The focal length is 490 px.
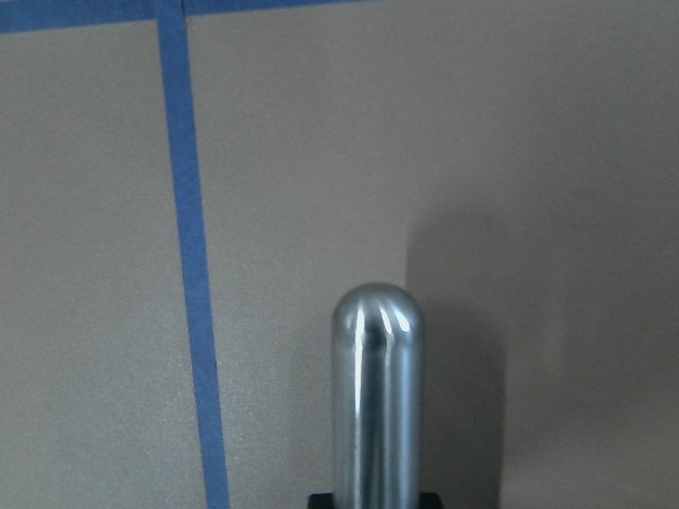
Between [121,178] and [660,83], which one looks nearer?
[660,83]

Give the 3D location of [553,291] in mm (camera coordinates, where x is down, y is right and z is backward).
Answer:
(10, 61, -141)

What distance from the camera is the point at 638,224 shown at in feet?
0.43

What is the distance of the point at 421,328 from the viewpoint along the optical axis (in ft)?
0.49

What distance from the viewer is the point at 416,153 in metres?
0.14

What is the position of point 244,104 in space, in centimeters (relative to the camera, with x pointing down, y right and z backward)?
(-4.7, -2.9, -15.0)

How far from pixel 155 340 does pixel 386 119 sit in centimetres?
11.4

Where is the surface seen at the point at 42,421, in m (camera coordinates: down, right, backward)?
(0.069, -0.124, -0.206)

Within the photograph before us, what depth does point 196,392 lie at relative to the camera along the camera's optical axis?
182mm

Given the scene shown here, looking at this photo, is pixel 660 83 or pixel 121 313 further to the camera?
pixel 121 313

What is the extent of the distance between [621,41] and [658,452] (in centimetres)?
11.7

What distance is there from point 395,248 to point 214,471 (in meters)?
0.11

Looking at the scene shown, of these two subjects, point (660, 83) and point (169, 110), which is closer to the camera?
point (660, 83)

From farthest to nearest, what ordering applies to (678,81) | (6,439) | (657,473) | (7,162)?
(6,439) → (7,162) → (657,473) → (678,81)

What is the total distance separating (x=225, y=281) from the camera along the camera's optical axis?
0.549ft

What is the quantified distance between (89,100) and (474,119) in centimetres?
12.3

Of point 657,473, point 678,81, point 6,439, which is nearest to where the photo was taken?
point 678,81

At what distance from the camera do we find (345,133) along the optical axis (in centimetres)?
14.5

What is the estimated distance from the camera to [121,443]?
0.648 feet

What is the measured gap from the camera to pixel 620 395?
5.67 inches

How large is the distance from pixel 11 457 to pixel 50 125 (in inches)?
5.87

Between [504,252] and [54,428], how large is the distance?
0.19m

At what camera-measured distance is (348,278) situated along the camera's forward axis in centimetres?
15.6
